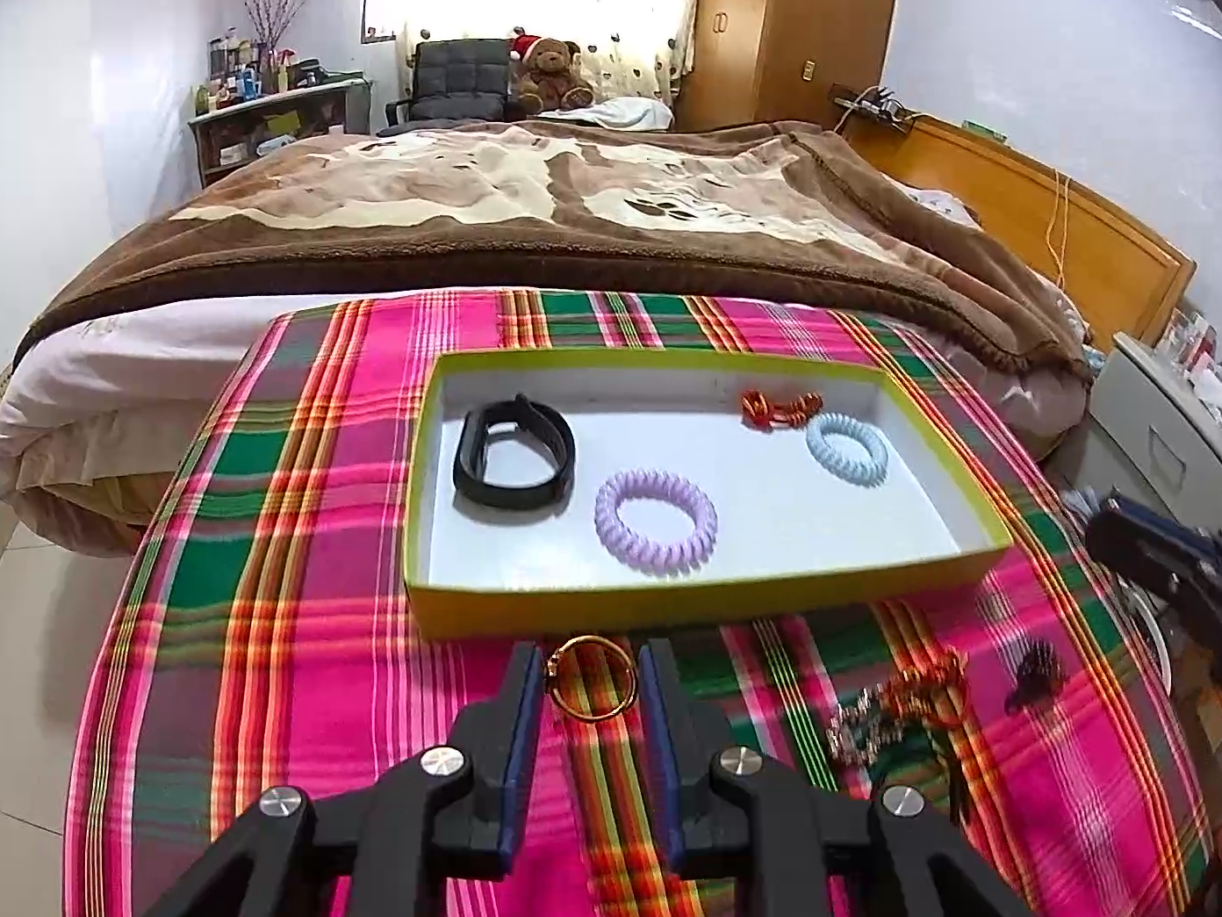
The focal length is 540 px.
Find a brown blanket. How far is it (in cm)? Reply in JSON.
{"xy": [779, 213], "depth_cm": 99.1}
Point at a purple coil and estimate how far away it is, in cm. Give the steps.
Pixel: (657, 558)
Endpoints: (595, 513), (716, 530)
Apparent size = √((716 - 595)² + (530 - 513)²) = 122 px
True size ≈ 5.3 cm
Depth = focal length · true size / apparent size = 540 · 5.3 / 122 = 23.5 cm
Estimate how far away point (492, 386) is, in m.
0.28
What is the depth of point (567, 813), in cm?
15.4
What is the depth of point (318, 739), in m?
0.16
